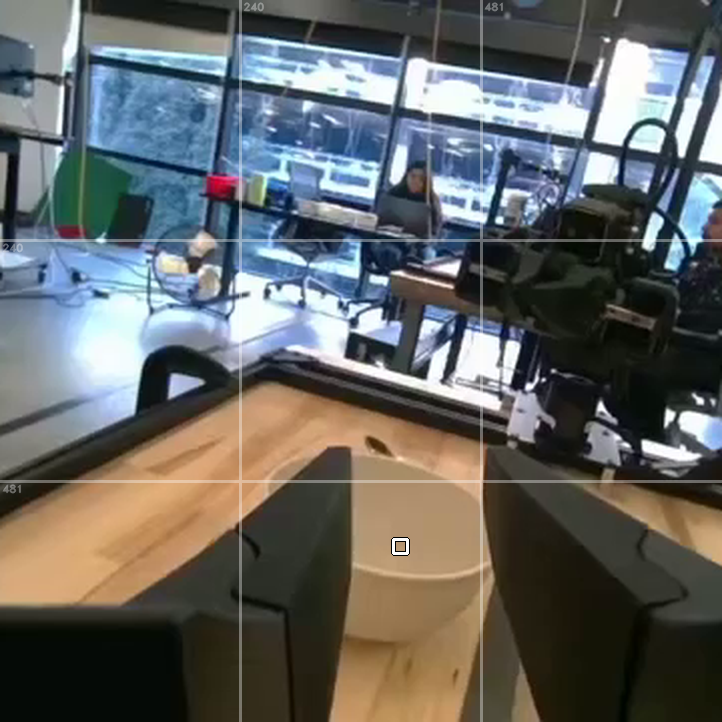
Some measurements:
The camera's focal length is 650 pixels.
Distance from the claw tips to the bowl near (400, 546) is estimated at 0.372 metres.
